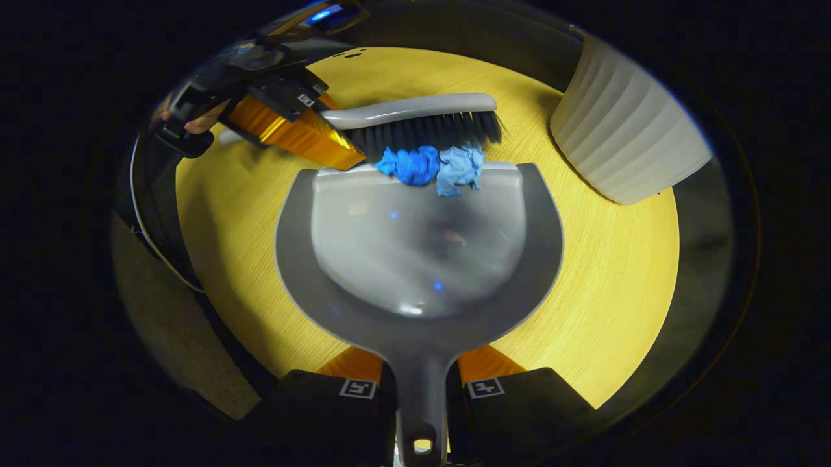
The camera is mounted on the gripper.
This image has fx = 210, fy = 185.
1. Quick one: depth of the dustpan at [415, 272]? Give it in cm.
16.4 cm
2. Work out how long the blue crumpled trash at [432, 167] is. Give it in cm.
5.5 cm
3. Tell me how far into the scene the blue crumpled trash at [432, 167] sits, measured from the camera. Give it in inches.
6.5 in
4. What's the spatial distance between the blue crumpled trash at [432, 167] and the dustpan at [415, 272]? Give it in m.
0.100 m
